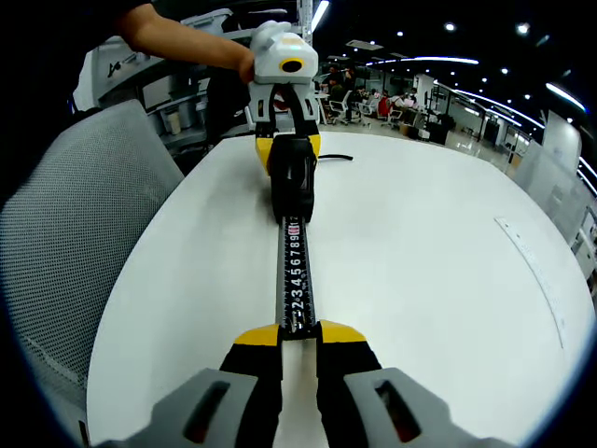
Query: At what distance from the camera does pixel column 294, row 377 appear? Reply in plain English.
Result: Depth: 10.3 cm.
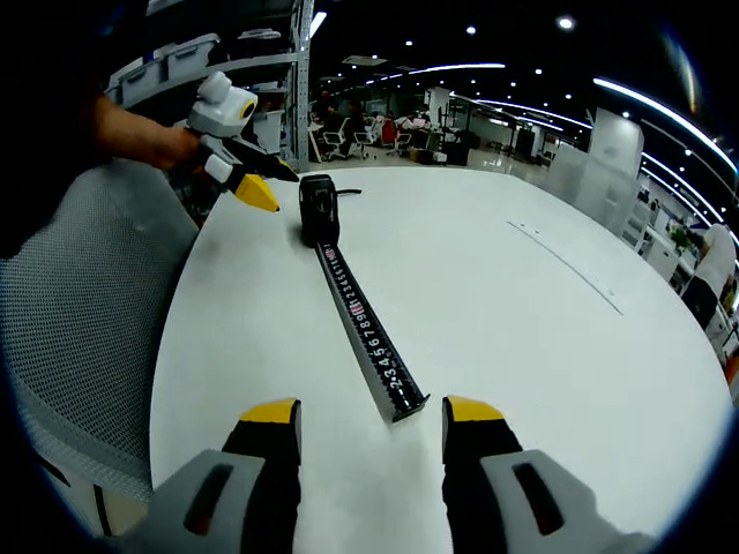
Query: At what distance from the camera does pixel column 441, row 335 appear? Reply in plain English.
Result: Depth: 21.1 cm.
